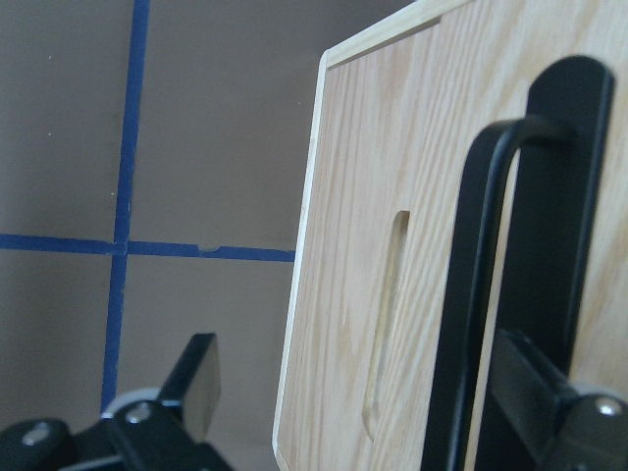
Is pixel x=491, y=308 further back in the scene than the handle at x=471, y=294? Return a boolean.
true
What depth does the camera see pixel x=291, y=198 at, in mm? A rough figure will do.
368mm
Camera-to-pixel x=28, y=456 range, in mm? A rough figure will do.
86mm
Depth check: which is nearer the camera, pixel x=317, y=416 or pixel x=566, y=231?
pixel x=566, y=231
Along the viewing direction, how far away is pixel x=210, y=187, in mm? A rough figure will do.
343mm
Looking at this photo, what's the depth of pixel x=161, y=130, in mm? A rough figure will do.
324mm
